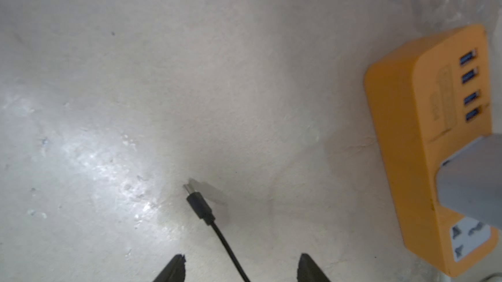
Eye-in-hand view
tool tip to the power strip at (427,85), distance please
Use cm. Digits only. 13.1
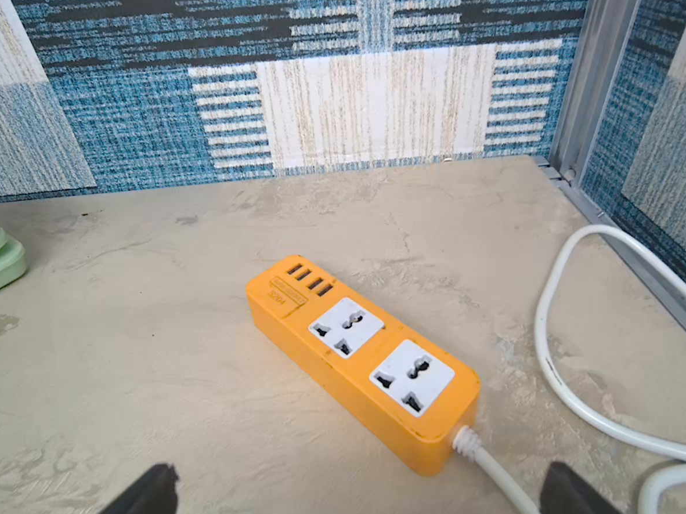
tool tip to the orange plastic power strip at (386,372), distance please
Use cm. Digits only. 11.8
